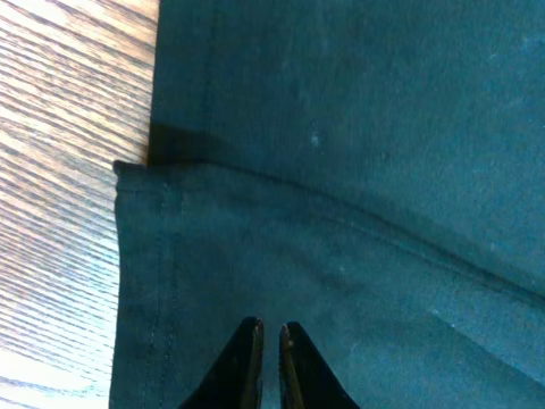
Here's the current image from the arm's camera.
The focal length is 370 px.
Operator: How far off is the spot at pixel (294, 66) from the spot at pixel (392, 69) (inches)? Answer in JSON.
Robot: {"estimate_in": 1.3}
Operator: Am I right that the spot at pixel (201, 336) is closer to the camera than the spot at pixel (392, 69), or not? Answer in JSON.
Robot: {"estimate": false}
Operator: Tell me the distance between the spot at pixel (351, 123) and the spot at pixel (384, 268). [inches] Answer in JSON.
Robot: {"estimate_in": 2.2}
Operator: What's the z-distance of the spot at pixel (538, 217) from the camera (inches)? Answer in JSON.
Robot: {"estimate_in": 5.3}
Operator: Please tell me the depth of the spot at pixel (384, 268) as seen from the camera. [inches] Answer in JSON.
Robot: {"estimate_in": 5.6}
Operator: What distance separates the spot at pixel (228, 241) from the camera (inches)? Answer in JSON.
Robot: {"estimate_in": 5.4}
